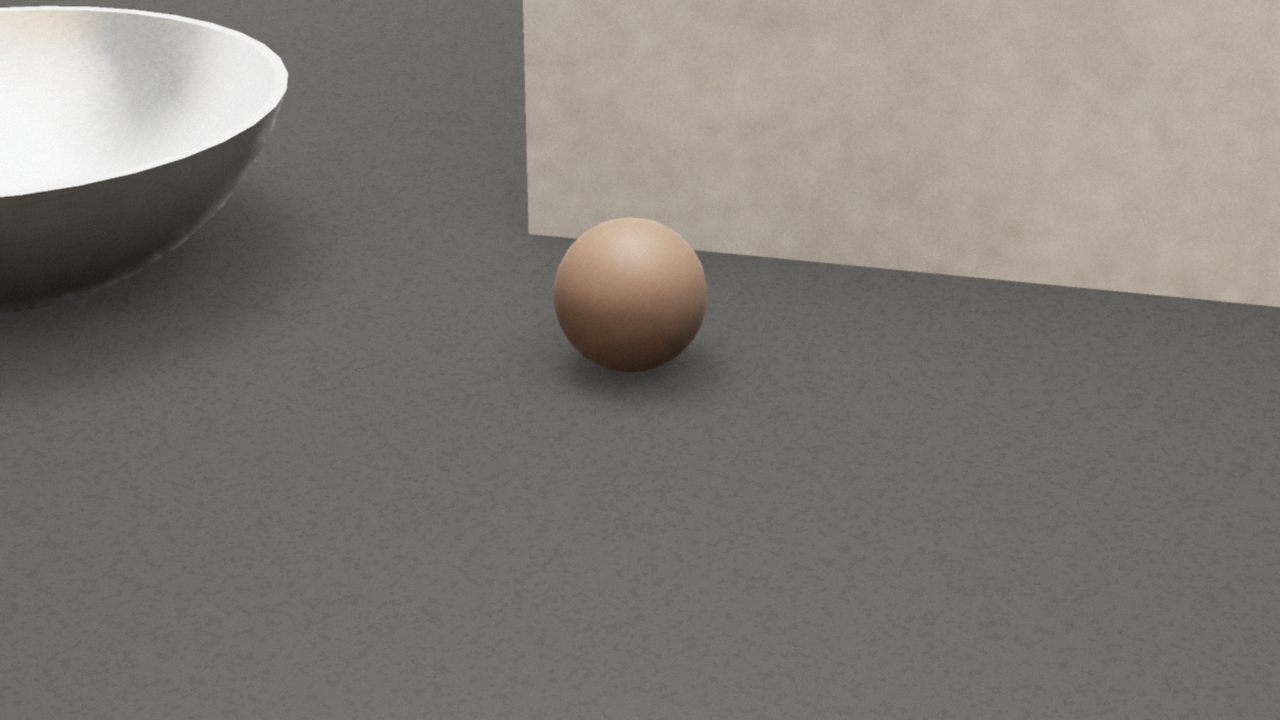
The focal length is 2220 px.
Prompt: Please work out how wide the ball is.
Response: approx. 3.6 cm

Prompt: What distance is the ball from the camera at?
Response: approx. 51.0 cm

